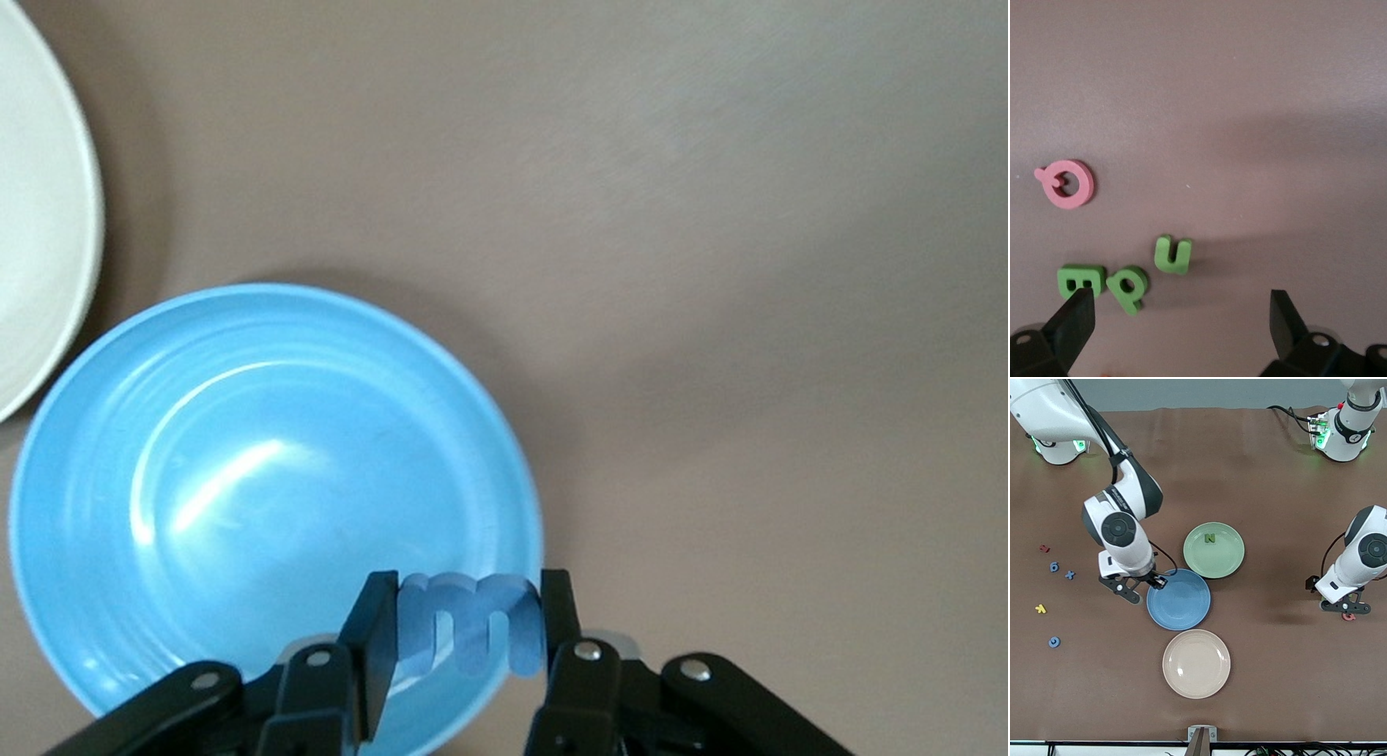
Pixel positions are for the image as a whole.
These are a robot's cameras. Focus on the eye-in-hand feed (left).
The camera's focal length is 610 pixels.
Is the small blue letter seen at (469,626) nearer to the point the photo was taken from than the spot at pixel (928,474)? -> yes
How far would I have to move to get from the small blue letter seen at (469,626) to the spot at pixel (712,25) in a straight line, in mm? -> roughly 224 mm
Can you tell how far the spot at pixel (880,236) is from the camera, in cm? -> roughly 23.5 cm
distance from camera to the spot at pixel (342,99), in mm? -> roughly 229 mm
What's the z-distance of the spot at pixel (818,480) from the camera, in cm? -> roughly 24.9 cm
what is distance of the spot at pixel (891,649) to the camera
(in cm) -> roughly 25.9 cm
